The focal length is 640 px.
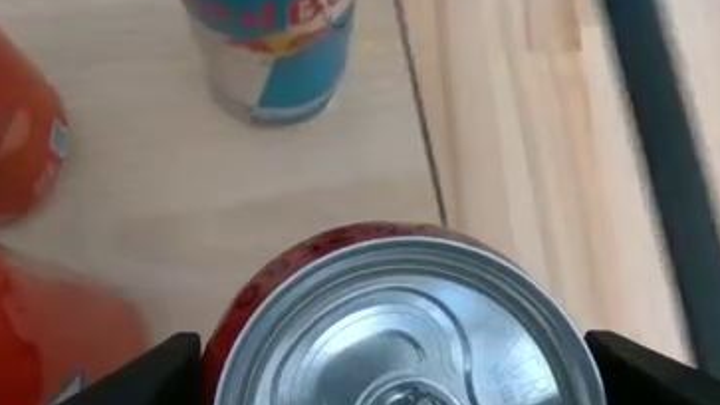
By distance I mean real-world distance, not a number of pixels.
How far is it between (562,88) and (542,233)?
0.070 m

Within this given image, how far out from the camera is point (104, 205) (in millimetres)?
229

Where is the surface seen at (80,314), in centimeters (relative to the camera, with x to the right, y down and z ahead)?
(-6.9, 2.7, 15.4)

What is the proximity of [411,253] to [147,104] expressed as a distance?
179 millimetres

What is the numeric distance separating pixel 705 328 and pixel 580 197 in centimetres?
20.0

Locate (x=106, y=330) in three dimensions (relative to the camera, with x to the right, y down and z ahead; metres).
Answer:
(-0.070, 0.035, 0.173)

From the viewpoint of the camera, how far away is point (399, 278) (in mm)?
88

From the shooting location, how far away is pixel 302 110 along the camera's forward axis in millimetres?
230

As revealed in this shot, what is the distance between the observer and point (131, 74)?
0.793 feet

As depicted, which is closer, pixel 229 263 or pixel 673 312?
pixel 229 263

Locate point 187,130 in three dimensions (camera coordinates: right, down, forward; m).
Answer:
(-0.064, -0.027, 0.239)

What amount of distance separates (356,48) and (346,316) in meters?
0.181

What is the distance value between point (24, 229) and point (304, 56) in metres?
0.120

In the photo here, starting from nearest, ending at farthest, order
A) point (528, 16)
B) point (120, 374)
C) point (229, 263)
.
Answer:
point (120, 374) < point (229, 263) < point (528, 16)

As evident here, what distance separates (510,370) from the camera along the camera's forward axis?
8.7cm

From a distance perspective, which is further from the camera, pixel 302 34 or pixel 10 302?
pixel 302 34

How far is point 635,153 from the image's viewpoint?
301 millimetres

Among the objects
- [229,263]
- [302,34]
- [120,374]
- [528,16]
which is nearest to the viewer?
[120,374]

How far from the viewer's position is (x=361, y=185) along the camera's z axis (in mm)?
240

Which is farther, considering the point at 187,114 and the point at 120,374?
the point at 187,114

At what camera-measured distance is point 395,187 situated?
24.2 cm

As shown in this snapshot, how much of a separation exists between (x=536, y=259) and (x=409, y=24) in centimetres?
12.2

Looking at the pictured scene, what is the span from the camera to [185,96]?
0.242 metres
